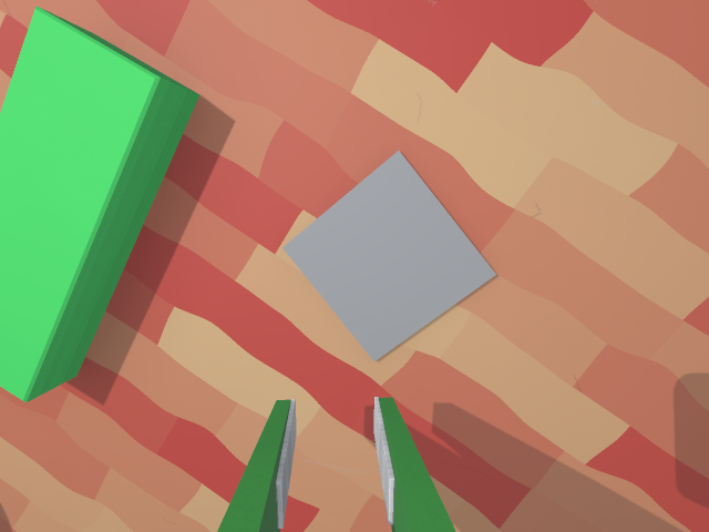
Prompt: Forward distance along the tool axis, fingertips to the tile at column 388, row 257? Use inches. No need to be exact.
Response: 1 inch

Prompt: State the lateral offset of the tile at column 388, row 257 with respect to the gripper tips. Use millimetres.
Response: 19 millimetres to the right

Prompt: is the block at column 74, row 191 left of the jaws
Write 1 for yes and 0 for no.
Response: 1

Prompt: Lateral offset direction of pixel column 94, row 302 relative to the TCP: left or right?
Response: Left

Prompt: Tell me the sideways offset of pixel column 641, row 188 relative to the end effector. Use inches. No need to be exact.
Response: 4 inches to the right

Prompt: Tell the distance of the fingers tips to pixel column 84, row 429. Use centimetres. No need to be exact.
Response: 13 centimetres

